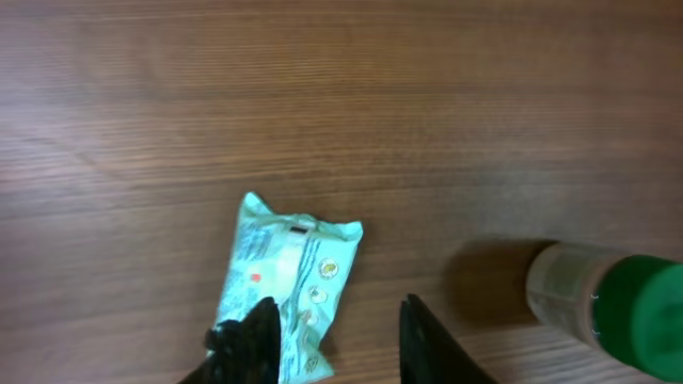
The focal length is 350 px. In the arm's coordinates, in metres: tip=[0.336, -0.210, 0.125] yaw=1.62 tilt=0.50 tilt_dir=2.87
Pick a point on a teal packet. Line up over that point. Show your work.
Teal packet: pixel (292, 249)
Going straight down, the gripper lands at: (308, 253)
Offset right in the image ≈ -0.009 m
Offset up in the image ≈ 0.002 m
Image right, in the arm's axes = (cos(yaw), sin(yaw)) = (cos(1.62), sin(1.62)) = (-0.049, 0.999)
Image up, in the arm's axes = (-sin(yaw), cos(yaw)) = (-0.999, -0.049)
Move = offset right · image right + offset up · image up = -0.009 · (-0.049, 0.999) + 0.002 · (-0.999, -0.049) = (-0.002, -0.009) m
Goal = tip + move = (0.336, -0.210) + (-0.002, -0.009) = (0.334, -0.219) m
Distance to move = √((-0.002)² + (-0.009)²) = 0.009 m
Lined up before moving (within 0.02 m)? 0.009 < 0.02, so yes
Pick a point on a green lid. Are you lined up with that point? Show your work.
Green lid: pixel (638, 303)
Going straight down, the gripper lands at: (308, 253)
Offset right in the image ≈ 0.173 m
Offset up in the image ≈ -0.023 m
Image right, in the arm's axes = (cos(yaw), sin(yaw)) = (cos(1.62), sin(1.62)) = (-0.049, 0.999)
Image up, in the arm's axes = (-sin(yaw), cos(yaw)) = (-0.999, -0.049)
Move = offset right · image right + offset up · image up = 0.173 · (-0.049, 0.999) + (-0.023) · (-0.999, -0.049) = (0.015, 0.174) m
Goal = tip + move = (0.336, -0.210) + (0.015, 0.174) = (0.351, -0.036) m
Distance to move = √(0.015² + 0.174²) = 0.175 m
Lined up (within 0.02 m)? 0.175 ≥ 0.02, so no
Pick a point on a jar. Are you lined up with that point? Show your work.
Jar: pixel (603, 292)
Going straight down, the gripper lands at: (308, 253)
Offset right in the image ≈ 0.169 m
Offset up in the image ≈ -0.021 m
Image right, in the arm's axes = (cos(yaw), sin(yaw)) = (cos(1.62), sin(1.62)) = (-0.049, 0.999)
Image up, in the arm's axes = (-sin(yaw), cos(yaw)) = (-0.999, -0.049)
Move = offset right · image right + offset up · image up = 0.169 · (-0.049, 0.999) + (-0.021) · (-0.999, -0.049) = (0.013, 0.170) m
Goal = tip + move = (0.336, -0.210) + (0.013, 0.170) = (0.349, -0.040) m
Distance to move = √(0.013² + 0.170²) = 0.170 m
Lined up (within 0.02 m)? 0.170 ≥ 0.02, so no
